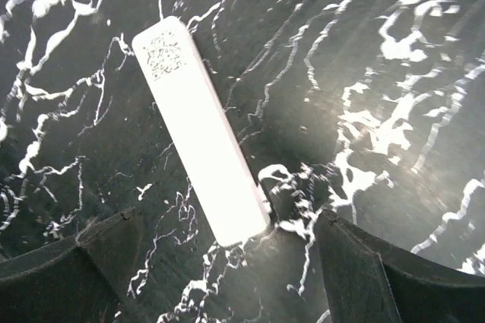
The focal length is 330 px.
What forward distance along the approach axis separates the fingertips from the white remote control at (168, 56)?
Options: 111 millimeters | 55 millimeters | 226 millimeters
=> 111 millimeters
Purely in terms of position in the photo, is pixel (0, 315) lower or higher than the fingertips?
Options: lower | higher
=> lower
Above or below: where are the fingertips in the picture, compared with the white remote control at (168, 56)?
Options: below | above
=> below
